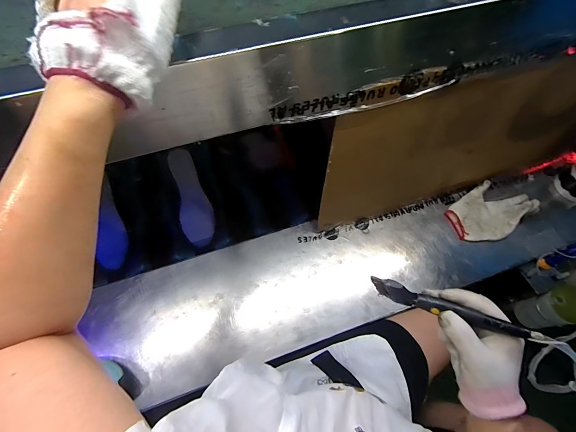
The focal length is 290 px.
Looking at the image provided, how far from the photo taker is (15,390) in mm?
170

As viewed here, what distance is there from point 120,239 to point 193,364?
306 millimetres

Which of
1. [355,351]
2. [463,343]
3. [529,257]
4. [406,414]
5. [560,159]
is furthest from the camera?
[560,159]

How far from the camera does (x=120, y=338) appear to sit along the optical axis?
1.745 feet

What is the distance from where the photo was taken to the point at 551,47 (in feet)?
1.341

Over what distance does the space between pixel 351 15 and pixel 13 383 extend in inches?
15.55

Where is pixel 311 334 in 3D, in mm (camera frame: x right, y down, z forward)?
(45, 223, 544)

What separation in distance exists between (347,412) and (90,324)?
51.3cm

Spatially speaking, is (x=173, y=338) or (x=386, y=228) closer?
(x=173, y=338)

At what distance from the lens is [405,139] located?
1.966 ft

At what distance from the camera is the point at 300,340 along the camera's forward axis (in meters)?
0.538

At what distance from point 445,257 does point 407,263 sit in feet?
0.280

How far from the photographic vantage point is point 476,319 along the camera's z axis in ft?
0.952

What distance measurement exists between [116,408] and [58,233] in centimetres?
12.3

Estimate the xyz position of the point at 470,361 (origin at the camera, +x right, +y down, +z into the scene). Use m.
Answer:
(0.180, 0.144, 0.285)

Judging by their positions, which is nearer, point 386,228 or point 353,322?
point 353,322

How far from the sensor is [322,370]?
1.333 ft

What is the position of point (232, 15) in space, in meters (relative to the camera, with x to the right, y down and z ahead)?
(-0.057, -0.208, 0.299)

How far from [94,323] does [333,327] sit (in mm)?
449

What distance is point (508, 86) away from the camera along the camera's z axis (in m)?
0.461

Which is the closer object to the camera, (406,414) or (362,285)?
(406,414)

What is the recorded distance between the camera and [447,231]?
0.640 metres

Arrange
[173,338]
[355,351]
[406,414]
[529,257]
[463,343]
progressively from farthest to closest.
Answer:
[529,257] → [173,338] → [355,351] → [406,414] → [463,343]
